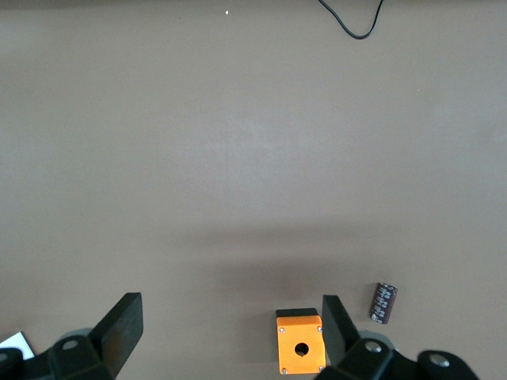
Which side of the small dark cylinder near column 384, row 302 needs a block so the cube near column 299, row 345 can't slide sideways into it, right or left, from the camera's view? Left
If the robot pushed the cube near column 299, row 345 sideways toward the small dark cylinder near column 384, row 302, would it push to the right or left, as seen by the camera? Right
